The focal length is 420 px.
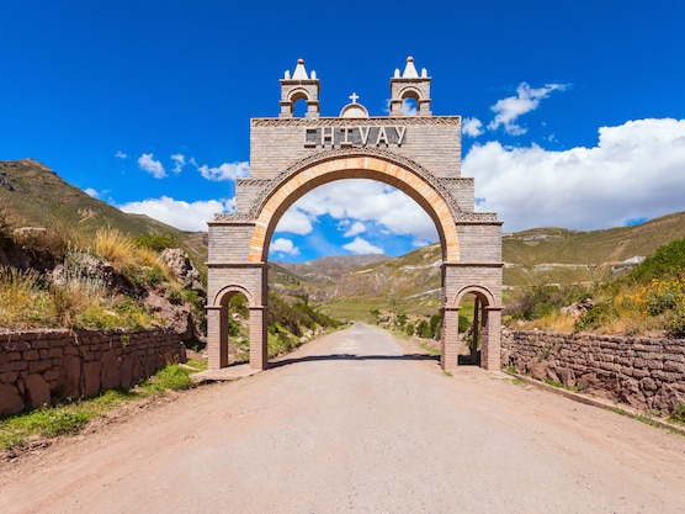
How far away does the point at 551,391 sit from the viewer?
384 inches

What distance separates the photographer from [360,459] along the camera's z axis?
5.02 metres

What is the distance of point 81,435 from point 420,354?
48.7ft

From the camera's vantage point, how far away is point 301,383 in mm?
10350

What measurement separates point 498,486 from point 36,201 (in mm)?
44237

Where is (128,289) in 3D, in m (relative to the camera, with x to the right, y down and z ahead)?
(-6.44, 0.96, 12.74)

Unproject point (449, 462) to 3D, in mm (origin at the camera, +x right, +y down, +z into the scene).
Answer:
(1252, 2410, 4904)

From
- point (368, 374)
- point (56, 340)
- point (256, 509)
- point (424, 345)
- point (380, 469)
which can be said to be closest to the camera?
point (256, 509)

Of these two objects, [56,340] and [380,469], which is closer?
[380,469]

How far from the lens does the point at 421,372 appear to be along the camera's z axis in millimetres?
12613

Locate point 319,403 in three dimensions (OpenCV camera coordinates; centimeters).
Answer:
(-44, 283, 810)

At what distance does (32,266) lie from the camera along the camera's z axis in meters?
10.5

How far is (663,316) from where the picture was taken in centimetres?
789

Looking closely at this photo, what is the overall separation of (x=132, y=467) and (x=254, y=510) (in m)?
2.00

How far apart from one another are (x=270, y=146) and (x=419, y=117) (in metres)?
5.30

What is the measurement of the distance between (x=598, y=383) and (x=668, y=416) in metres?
1.84

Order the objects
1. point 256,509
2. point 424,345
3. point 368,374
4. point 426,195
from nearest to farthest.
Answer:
1. point 256,509
2. point 368,374
3. point 426,195
4. point 424,345

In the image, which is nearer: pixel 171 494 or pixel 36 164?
pixel 171 494

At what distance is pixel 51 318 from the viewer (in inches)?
296

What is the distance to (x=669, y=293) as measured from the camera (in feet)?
26.6

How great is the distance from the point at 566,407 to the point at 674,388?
75.0 inches

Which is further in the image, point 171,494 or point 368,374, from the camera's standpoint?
point 368,374

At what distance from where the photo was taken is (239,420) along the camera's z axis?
6.94 meters
